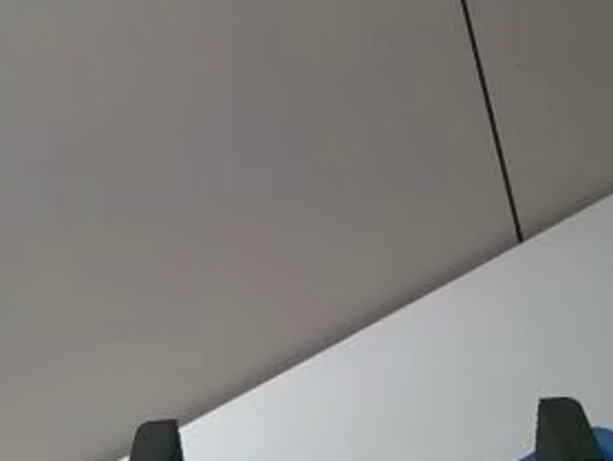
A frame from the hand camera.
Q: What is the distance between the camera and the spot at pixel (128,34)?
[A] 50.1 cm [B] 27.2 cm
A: A
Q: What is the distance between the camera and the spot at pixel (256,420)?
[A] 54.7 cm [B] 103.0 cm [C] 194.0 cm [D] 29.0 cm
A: A
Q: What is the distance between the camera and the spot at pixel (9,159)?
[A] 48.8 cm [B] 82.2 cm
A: A
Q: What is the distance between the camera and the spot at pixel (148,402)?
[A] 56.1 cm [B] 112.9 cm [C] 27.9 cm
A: A
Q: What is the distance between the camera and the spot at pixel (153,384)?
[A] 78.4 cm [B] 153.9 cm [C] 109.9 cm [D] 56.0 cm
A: D
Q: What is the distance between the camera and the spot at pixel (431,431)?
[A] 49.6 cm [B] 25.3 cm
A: A
